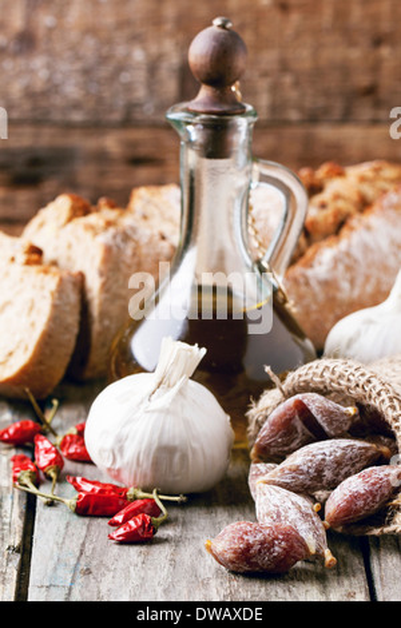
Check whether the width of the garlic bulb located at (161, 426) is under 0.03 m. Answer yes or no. no
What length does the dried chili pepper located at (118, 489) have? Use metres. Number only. 0.050
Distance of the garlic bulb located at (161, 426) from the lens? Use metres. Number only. 0.552
